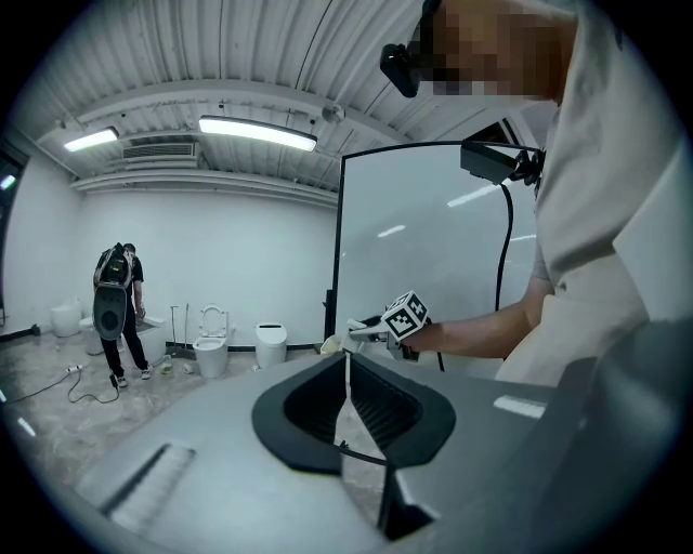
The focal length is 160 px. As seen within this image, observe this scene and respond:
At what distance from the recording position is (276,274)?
8.303 ft

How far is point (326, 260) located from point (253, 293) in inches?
53.40

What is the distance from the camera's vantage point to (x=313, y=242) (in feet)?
9.297

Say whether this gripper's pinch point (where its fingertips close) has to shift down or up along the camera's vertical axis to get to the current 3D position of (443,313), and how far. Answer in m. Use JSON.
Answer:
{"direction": "down", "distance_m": 0.062}

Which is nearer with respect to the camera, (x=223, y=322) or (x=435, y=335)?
(x=435, y=335)

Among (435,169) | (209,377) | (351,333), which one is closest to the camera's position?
(351,333)

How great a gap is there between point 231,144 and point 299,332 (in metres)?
3.027

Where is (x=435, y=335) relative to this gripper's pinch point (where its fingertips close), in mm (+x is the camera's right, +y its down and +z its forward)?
(199, 87, 228)

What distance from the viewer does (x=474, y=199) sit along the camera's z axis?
0.421 meters

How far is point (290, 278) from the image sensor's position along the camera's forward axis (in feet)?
8.631

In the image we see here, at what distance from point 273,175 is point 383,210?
2.733 m

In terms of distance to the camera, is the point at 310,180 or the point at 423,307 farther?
the point at 310,180

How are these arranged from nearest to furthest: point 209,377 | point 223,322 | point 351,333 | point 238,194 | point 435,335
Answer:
point 435,335 < point 351,333 < point 209,377 < point 223,322 < point 238,194

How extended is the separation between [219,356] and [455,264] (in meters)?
2.292

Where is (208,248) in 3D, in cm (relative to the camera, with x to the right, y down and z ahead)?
(-209.9, -41.1, 204.8)

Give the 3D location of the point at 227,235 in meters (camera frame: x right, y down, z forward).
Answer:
(-1.838, -0.622, 2.187)

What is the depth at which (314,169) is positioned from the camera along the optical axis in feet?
7.463

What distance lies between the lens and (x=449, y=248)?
0.450m

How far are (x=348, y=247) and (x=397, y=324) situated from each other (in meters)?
0.339

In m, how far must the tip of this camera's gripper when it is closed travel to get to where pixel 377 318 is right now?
0.332

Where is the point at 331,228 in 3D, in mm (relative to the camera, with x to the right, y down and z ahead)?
(-269, -876, 3005)

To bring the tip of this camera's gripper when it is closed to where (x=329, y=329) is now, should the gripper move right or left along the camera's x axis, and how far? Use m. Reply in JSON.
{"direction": "left", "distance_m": 0.069}

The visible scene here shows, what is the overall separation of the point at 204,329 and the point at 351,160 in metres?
2.373

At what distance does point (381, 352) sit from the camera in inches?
19.97

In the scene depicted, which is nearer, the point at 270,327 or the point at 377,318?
the point at 377,318

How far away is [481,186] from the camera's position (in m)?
0.412

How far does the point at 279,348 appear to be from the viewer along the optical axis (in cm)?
180.3
